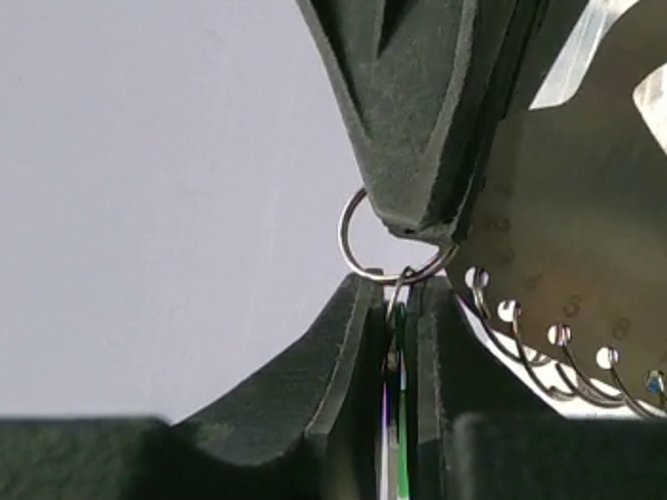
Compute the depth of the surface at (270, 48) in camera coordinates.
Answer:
68.4 centimeters from the camera.
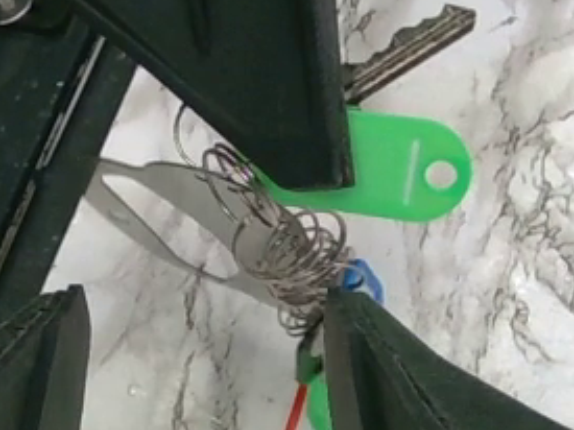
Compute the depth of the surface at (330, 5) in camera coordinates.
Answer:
15.7 centimeters from the camera.
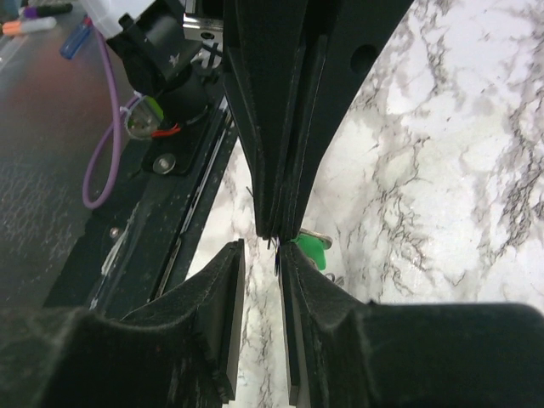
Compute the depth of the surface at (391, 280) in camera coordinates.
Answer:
29.5 centimeters from the camera.
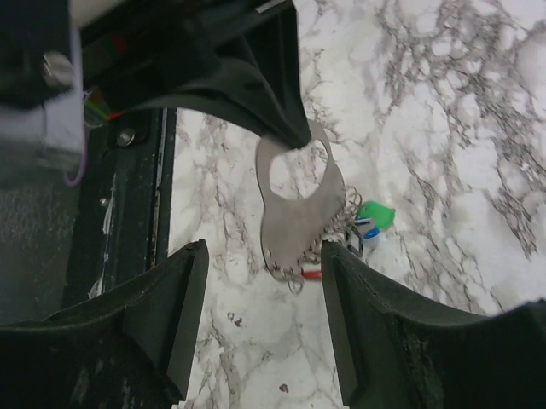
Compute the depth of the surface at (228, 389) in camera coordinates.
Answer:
33.8 centimeters from the camera.
